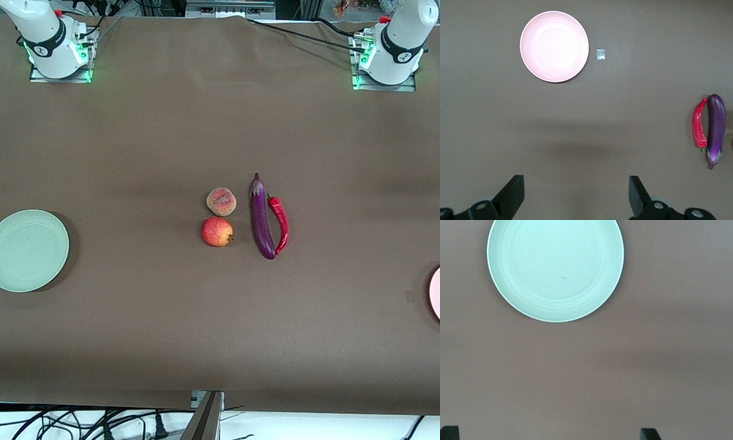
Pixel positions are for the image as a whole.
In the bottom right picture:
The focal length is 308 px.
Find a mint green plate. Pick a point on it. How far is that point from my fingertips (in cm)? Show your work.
Where the fingertips would meet: pixel (552, 434), depth ≈ 16.4 cm
Mint green plate: pixel (555, 252), depth ≈ 52.1 cm
Forward = object depth − fingertip depth = 52.1 − 16.4 = 35.7 cm
Right of the fingertips ≈ -1.9 cm
Down from the fingertips ≈ -17.8 cm
Total distance = √(forward² + right² + down²) = √(35.7² + (-1.9)² + (-17.8)²) = 39.9 cm
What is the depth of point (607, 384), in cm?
58.8
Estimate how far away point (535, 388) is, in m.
0.59
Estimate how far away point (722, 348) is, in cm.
56.7
